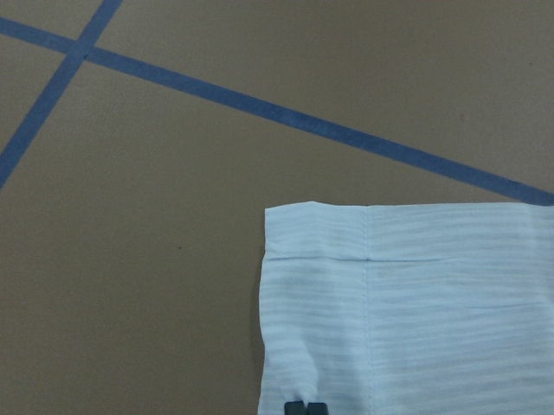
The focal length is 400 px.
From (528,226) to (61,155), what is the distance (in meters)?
0.226

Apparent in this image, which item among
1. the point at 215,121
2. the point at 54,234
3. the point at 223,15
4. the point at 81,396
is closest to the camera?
the point at 81,396

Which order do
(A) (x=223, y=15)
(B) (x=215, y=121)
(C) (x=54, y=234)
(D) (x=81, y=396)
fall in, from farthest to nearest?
(A) (x=223, y=15) > (B) (x=215, y=121) > (C) (x=54, y=234) > (D) (x=81, y=396)

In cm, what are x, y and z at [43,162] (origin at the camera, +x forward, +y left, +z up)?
(19.2, 11.2, 2.3)

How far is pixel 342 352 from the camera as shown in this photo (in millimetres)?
166

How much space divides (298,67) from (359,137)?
0.052 meters

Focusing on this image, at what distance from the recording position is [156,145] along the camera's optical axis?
0.197 m

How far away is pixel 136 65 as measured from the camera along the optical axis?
0.698 ft

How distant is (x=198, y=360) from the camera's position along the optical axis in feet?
0.543

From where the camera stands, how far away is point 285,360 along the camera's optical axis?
0.165 metres

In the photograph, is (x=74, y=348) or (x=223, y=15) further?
(x=223, y=15)

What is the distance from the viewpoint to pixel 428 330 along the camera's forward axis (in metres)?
0.172

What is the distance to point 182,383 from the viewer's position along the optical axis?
0.532 feet

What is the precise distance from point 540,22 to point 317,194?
0.177 metres

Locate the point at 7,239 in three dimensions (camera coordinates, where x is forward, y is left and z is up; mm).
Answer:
(179, 120, -13)

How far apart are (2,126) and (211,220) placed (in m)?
0.115

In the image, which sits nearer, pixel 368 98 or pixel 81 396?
pixel 81 396

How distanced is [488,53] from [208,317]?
0.682ft

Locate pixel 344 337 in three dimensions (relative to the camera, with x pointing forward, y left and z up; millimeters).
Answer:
(168, -28, -53)

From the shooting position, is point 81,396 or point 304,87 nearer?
point 81,396

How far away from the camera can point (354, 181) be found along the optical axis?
0.643ft

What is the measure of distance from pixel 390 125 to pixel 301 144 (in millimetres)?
48

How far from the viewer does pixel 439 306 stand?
17.6 cm
